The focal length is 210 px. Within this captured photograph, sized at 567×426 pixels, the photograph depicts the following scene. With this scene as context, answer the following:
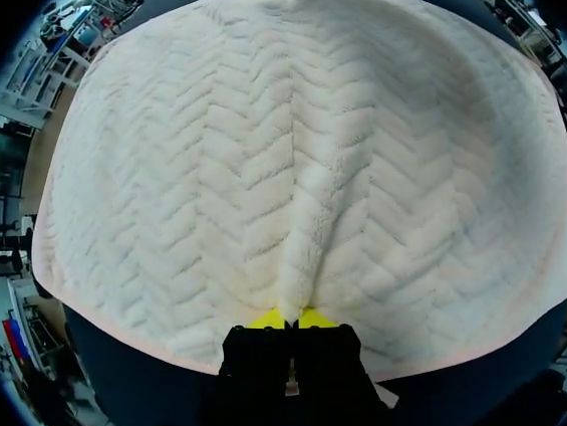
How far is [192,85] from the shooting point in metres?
0.111

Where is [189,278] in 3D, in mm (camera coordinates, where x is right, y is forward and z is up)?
(-52, 104, -35)

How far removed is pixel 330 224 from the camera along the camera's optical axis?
9.5cm

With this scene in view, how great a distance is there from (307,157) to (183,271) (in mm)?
90

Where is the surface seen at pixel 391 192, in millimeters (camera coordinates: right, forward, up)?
(56, 101, 11)

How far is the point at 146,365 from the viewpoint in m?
0.106

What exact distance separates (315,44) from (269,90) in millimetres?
50

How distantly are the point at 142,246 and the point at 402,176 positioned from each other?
15.5 cm

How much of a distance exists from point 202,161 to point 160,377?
15.9 cm

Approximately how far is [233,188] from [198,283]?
0.054 meters

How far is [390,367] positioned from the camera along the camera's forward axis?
0.094 m

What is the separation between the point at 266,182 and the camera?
0.339 feet

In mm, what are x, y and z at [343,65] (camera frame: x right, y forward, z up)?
(36, 104, 91)

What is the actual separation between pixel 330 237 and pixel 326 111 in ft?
0.219

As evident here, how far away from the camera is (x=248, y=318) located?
101 mm

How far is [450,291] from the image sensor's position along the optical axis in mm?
92

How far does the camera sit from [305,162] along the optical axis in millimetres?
104

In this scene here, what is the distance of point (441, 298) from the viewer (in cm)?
9.3
